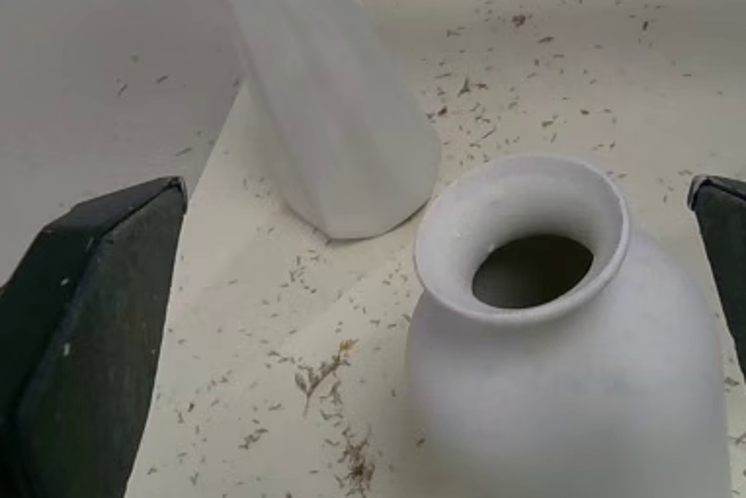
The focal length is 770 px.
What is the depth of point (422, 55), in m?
0.453
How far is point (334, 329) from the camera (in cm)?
33.1
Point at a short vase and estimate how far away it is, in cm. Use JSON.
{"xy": [569, 403], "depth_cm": 16.2}
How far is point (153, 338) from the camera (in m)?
0.091
